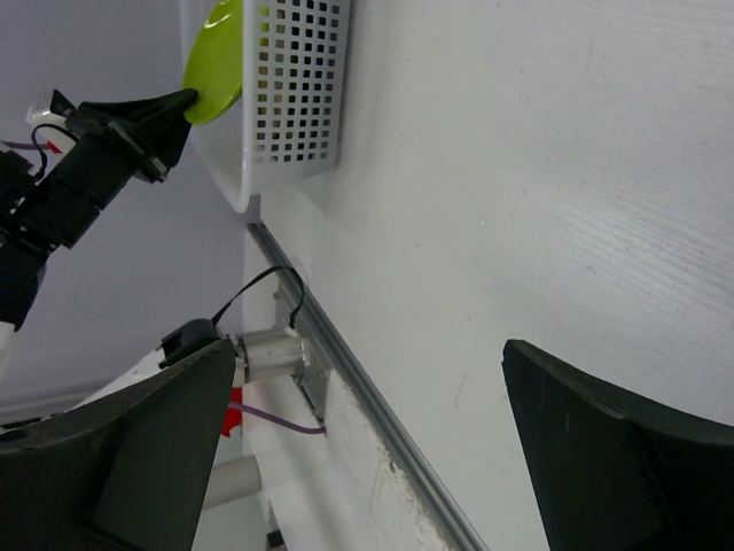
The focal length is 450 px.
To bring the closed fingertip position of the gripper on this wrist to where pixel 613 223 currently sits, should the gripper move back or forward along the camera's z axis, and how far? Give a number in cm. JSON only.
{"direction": "forward", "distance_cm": 5.7}

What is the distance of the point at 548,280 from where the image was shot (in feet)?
0.794

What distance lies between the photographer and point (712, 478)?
0.058m

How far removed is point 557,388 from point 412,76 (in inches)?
11.30

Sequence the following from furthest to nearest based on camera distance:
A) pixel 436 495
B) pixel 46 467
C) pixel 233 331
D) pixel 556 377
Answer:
1. pixel 233 331
2. pixel 436 495
3. pixel 556 377
4. pixel 46 467

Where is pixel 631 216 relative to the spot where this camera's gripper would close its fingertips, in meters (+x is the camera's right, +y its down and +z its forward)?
(0.117, -0.051, 0.049)

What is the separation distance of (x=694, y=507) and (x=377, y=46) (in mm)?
383

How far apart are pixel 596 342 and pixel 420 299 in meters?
0.154

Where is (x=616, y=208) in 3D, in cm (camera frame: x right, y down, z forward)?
(11.1, -3.2, 20.4)

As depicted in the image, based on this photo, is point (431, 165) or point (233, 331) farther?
point (233, 331)

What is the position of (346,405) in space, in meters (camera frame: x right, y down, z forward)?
(-0.028, 0.139, 0.495)

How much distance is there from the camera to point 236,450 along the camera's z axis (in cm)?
118.5

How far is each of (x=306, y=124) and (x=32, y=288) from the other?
301 mm

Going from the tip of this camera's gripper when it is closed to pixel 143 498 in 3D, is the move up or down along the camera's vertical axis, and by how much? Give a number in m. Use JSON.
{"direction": "down", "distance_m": 0.021}

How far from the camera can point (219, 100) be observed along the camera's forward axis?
0.444m

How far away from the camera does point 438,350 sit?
33.9cm

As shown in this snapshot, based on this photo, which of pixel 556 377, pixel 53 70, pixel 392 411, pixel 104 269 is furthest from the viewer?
pixel 104 269

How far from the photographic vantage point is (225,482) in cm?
93.6

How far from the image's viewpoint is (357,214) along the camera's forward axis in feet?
1.432

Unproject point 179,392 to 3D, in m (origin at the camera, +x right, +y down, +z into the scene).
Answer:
(-0.046, 0.027, 0.106)

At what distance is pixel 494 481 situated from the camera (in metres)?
0.299

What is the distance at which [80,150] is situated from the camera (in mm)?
426

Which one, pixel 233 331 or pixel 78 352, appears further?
pixel 233 331

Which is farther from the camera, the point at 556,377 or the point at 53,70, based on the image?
the point at 53,70

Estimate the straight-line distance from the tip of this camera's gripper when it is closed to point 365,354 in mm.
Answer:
311

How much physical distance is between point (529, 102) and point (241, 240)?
2.172 ft
